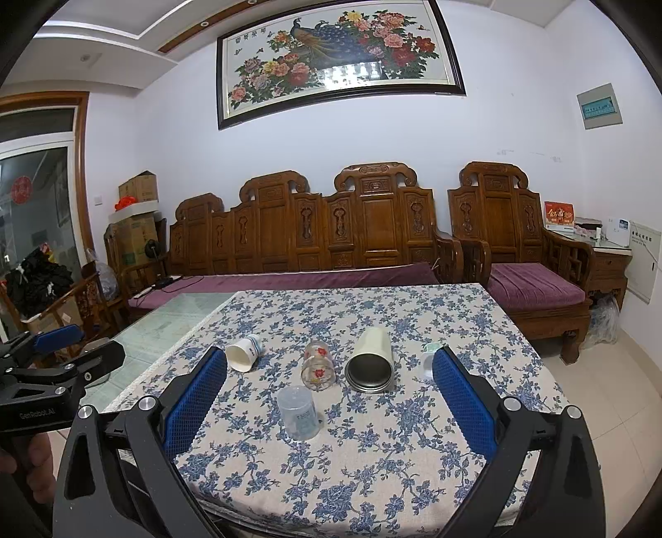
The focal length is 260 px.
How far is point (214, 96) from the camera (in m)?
1.54
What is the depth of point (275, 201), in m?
1.68
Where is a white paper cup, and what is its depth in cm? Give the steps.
Pixel: (244, 352)
Endpoints: (237, 340), (252, 367)
Apparent span = √((252 - 237)² + (367 - 340)²) = 31 px
True span ≈ 6.8 cm
Distance = focal length × true span / apparent span = 260 × 6.8 / 31 = 57.0 cm
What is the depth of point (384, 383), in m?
0.45
